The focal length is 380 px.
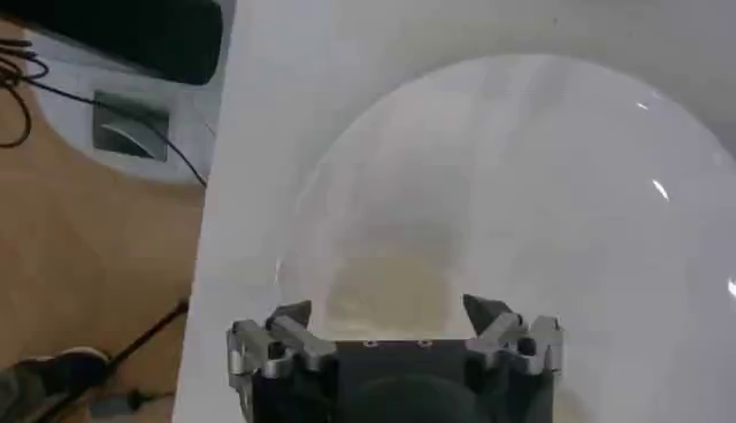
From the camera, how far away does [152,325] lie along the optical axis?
3.423ft

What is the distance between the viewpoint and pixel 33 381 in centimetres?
96.8

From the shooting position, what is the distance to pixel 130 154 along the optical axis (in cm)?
76.4

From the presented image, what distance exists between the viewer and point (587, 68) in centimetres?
22.3

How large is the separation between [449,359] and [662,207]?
207 millimetres

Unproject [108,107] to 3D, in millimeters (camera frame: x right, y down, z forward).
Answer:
(-540, -225, 762)

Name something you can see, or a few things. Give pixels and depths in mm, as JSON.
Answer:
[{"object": "brown floor", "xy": [81, 264], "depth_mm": 1048}]

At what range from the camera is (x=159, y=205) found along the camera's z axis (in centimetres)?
102.6

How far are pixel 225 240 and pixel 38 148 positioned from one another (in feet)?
3.789

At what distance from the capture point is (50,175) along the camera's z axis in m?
1.042

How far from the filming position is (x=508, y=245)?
0.824ft

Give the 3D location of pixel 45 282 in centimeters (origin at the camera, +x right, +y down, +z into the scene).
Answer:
(-93.0, 18.6, 105.7)

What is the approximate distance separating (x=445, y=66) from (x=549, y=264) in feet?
0.495

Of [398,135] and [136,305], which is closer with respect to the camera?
[398,135]

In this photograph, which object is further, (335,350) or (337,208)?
(337,208)

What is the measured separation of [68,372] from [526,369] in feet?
4.210

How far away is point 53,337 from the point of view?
1.063 meters

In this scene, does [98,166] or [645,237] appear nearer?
[645,237]
